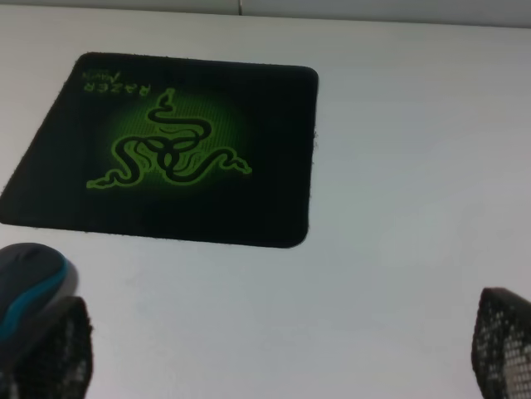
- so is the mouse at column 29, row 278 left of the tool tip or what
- yes
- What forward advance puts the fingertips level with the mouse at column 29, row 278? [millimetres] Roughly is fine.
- 230mm
